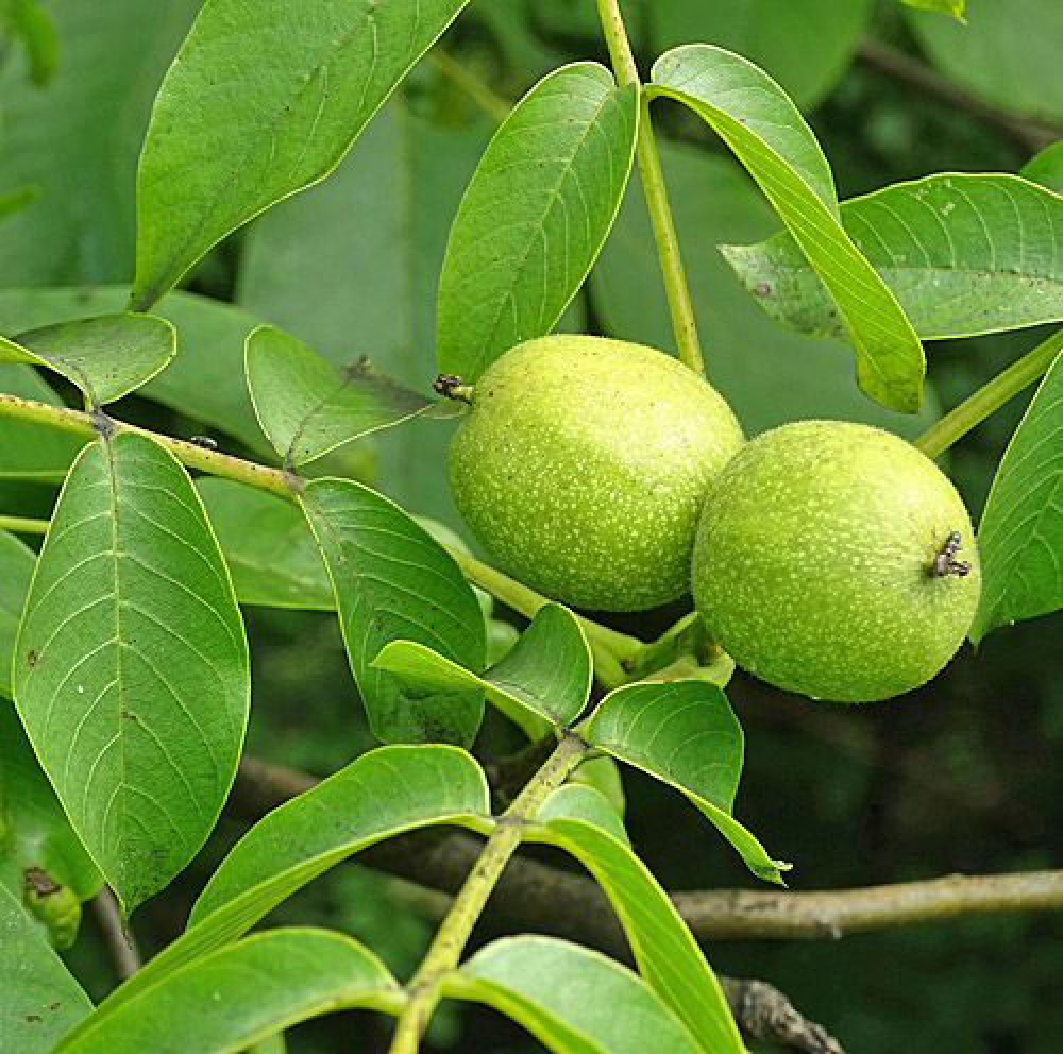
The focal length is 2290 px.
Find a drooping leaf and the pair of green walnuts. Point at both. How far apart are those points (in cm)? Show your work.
Drooping leaf: at (135, 666), depth ≈ 32.4 cm
Pair of green walnuts: at (717, 515), depth ≈ 34.6 cm
Offset in the image plane ≈ 8.7 cm
Depth offset = 34.6 - 32.4 = 2.2 cm
Straight-line distance = √(offset in the image plane² + depth offset²) = √(8.7² + 2.2²) = 9.0 cm
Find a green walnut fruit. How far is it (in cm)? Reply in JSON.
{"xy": [589, 468], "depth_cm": 35.1}
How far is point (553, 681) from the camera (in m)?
0.34
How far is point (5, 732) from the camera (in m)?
0.37
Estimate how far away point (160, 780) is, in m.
0.32
